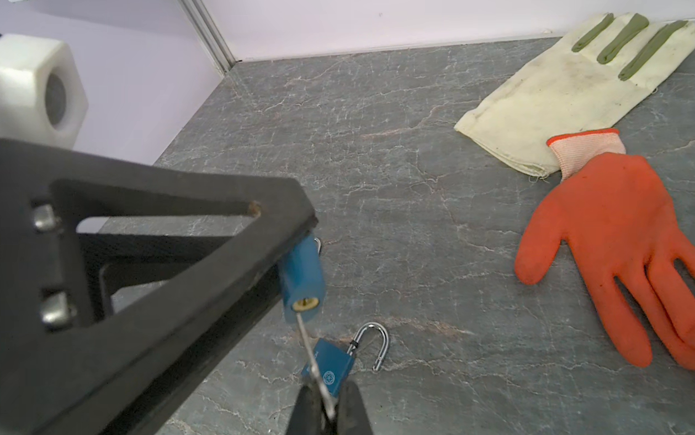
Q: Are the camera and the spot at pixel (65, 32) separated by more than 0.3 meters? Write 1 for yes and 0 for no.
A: 1
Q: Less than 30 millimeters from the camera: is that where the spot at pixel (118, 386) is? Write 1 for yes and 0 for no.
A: 0
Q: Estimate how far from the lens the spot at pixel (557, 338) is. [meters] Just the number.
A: 0.308
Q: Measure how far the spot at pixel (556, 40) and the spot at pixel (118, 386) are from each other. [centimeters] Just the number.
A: 59.8
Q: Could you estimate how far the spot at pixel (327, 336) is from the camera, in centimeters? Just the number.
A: 37.0
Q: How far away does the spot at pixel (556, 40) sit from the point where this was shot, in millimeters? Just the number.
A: 504
